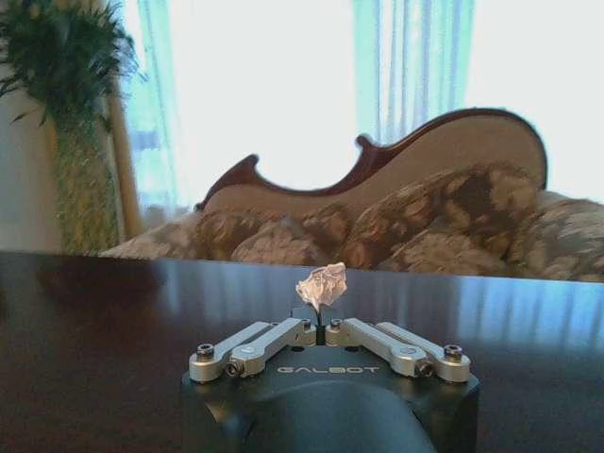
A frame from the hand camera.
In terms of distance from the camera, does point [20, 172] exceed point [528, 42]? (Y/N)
Y.
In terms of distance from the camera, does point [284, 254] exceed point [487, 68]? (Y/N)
N.
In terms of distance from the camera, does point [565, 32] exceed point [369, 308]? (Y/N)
Y.
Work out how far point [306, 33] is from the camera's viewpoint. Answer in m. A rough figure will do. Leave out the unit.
2.2
